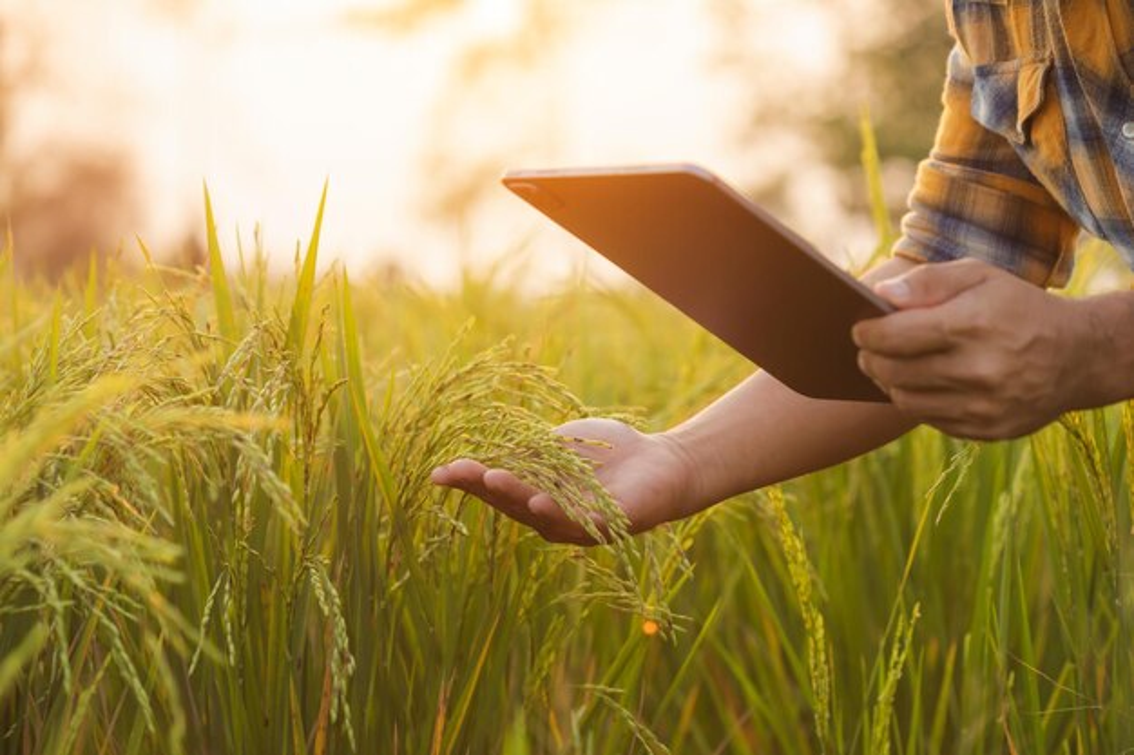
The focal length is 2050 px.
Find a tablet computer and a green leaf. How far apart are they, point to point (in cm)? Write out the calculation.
Tablet computer: at (718, 267), depth ~ 124.8 cm
Green leaf: at (307, 285), depth ~ 135.9 cm
Offset in the image plane ~ 26.5 cm
Depth offset = 135.9 - 124.8 = 11.1 cm
Total distance = sqrt(offset in the image plane**2 + depth offset**2) = sqrt(26.5**2 + 11.1**2) = 28.7 cm
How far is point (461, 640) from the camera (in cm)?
138.6
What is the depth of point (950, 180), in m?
1.60
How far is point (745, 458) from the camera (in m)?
1.48
